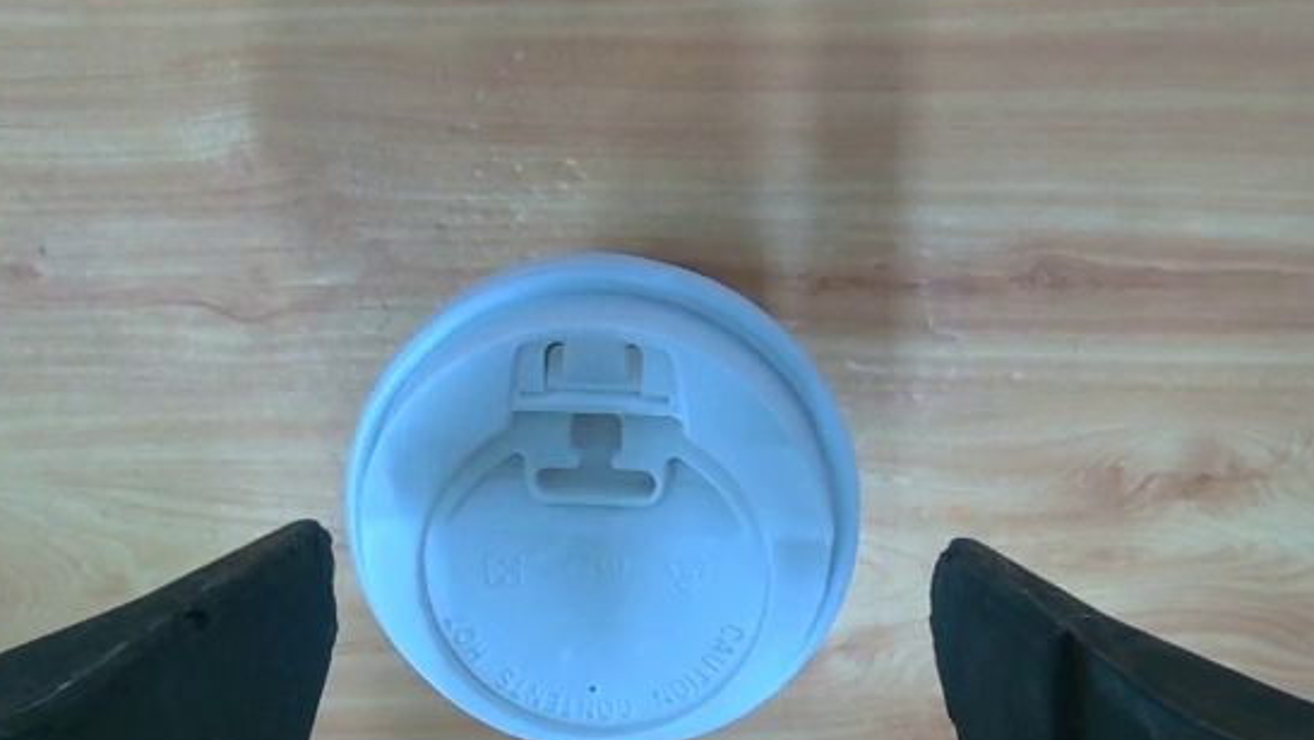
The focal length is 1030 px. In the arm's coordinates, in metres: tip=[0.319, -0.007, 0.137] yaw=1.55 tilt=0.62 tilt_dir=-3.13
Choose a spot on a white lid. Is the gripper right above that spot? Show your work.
White lid: at (608, 472)
Spot straight below the gripper: (639, 501)
Error right in the image ≈ -0.005 m
Error up in the image ≈ 0.005 m
Image right, in the arm's axes = (cos(yaw), sin(yaw)) = (cos(1.55), sin(1.55)) = (0.021, 1.000)
Image up, in the arm's axes = (-sin(yaw), cos(yaw)) = (-1.000, 0.021)
Move = error right × image right + error up × image up = -0.005 × (0.021, 1.000) + 0.005 × (-1.000, 0.021) = (-0.005, -0.005) m
New position = tip + move = (0.319, -0.007) + (-0.005, -0.005) = (0.314, -0.012) m
Distance to move = √((-0.005)² + (-0.005)²) = 0.007 m
Lined up (within 0.02 m)? 0.007 < 0.02, so yes
